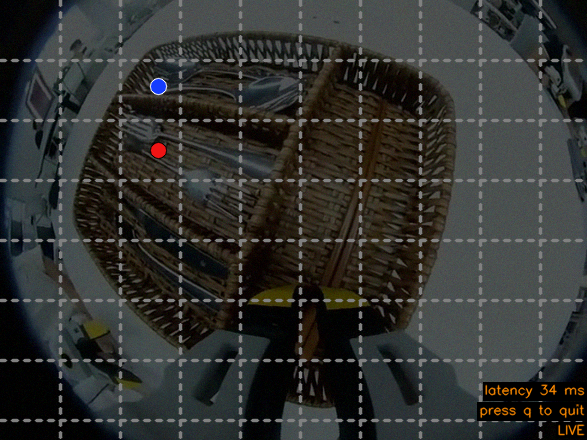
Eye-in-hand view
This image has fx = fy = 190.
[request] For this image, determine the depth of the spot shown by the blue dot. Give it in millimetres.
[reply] Approx. 159mm
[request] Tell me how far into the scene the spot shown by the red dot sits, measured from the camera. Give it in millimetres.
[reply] Approx. 148mm
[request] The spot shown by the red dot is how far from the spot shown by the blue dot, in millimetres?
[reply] Approx. 104mm
